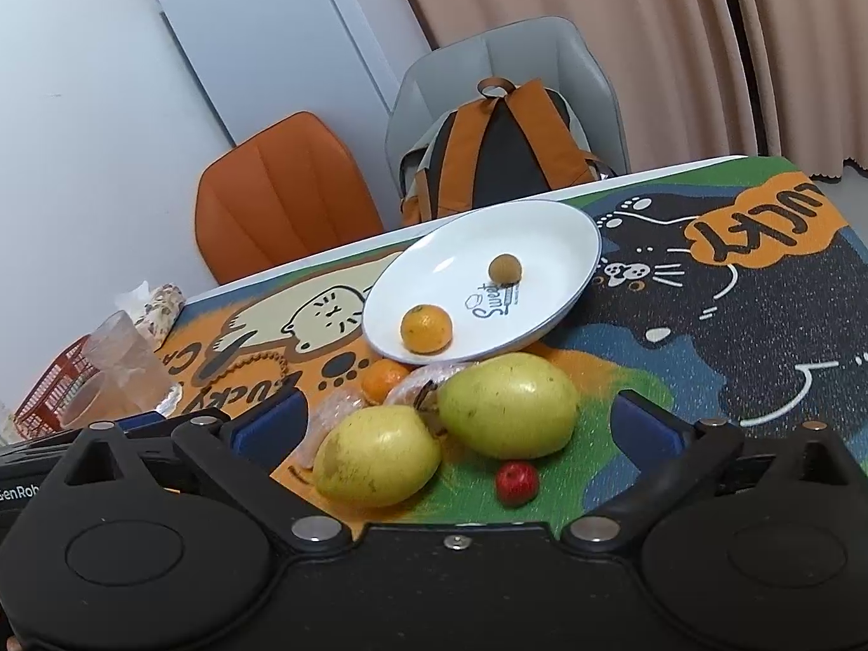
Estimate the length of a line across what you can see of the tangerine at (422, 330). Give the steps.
True span ~ 4.0 cm
Edges: (399, 330), (452, 330)
Span in the image = 452 - 399 = 53 px
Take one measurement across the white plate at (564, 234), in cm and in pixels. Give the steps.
True span ~ 20.0 cm
Edges: (362, 315), (600, 252)
Span in the image = sqrt((600 - 362)**2 + (315 - 252)**2) = 246 px
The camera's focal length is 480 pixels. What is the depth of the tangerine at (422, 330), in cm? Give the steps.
Depth = focal length * true span / span in the image = 480 * 4.0 / 53 = 36.2 cm
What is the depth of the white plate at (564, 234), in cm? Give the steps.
Depth = focal length * true span / span in the image = 480 * 20.0 / 246 = 39.0 cm
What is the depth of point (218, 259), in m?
1.115
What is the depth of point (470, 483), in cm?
26.9
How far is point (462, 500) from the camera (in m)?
0.260
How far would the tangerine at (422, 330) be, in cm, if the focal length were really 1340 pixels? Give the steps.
Depth = focal length * true span / span in the image = 1340 * 4.0 / 53 = 101.1 cm
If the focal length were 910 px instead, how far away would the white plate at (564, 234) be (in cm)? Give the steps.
Depth = focal length * true span / span in the image = 910 * 20.0 / 246 = 74.0 cm
